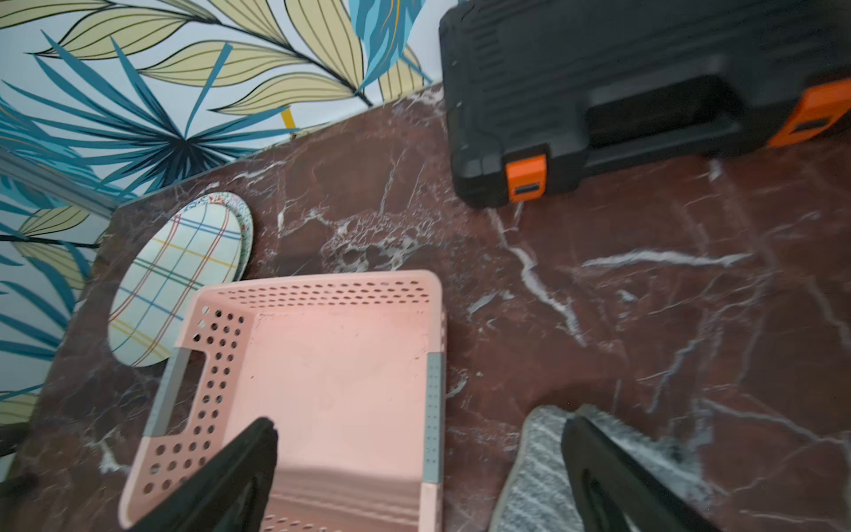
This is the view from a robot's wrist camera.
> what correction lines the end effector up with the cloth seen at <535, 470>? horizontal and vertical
Right 9.0 centimeters, then down 15.3 centimeters.
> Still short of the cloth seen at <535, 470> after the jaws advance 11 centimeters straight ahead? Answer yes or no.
No.
